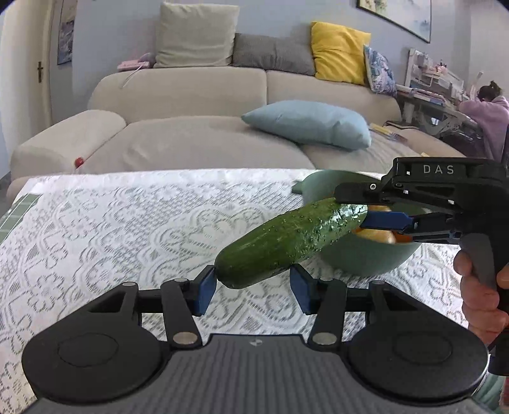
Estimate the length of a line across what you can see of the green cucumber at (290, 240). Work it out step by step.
Physical size ≈ 3.4 cm
Opposite edges: (278, 215), (301, 261)
Apparent size = √((301 - 278)² + (261 - 215)²) = 51 px
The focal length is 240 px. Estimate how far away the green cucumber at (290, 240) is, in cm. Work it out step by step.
Distance from the camera = focal length × physical size / apparent size = 240 × 3.4 / 51 = 16.0 cm
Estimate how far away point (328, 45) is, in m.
1.13
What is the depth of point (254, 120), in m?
0.78
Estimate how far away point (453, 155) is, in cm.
89.5
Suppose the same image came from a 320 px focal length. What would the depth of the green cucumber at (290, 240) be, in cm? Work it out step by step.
Distance from the camera = focal length × physical size / apparent size = 320 × 3.4 / 51 = 21.3 cm
